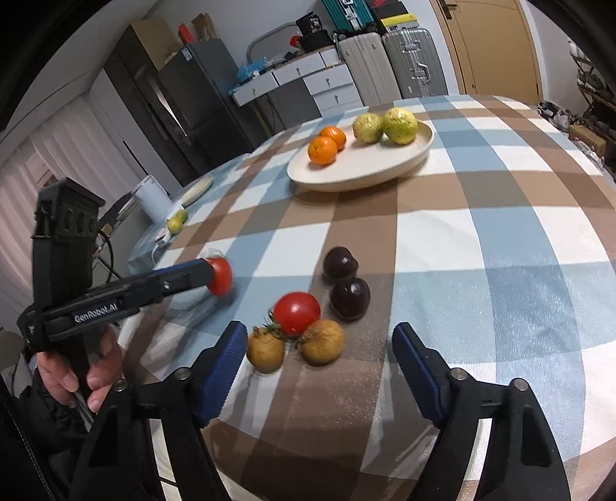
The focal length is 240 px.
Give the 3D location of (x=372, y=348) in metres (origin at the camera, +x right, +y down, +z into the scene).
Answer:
(0.032, 0.050, 0.137)

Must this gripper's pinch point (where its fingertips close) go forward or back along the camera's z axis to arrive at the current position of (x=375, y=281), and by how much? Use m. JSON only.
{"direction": "forward", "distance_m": 0.040}

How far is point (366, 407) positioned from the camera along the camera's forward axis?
0.376 ft

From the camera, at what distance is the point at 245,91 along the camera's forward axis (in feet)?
5.274

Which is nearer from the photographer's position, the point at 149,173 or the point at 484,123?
the point at 484,123

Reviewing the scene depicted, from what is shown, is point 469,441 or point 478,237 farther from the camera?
point 478,237

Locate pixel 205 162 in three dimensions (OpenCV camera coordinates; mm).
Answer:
(-1402, -1277, 2454)

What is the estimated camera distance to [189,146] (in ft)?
7.499

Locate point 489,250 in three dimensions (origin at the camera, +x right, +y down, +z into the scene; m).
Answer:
(0.126, -0.012, 0.142)

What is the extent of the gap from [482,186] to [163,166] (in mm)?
3671

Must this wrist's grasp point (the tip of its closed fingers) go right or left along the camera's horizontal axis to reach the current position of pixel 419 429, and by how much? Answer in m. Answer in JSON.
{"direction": "right", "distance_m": 0.052}

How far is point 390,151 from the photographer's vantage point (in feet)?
0.934

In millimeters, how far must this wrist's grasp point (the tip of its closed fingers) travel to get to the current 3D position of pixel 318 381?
36

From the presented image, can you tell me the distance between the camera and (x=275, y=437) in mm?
119

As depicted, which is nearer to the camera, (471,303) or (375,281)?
(471,303)

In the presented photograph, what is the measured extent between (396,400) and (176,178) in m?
3.672

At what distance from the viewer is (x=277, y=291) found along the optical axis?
201 mm

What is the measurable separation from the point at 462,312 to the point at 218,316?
20.6 cm

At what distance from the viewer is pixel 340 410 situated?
0.390 feet

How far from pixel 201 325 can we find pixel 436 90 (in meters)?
2.009

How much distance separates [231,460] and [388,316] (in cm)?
15.0

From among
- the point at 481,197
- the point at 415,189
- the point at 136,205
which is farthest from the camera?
the point at 136,205

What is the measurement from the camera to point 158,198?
0.976 metres

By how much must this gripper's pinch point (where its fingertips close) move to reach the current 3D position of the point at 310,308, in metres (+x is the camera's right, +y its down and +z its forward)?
(-0.007, -0.010, 0.020)

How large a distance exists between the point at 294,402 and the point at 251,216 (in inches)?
10.08

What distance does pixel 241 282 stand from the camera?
0.228m

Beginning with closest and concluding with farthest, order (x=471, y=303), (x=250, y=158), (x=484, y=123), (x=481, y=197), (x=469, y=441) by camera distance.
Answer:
(x=469, y=441) < (x=471, y=303) < (x=481, y=197) < (x=484, y=123) < (x=250, y=158)
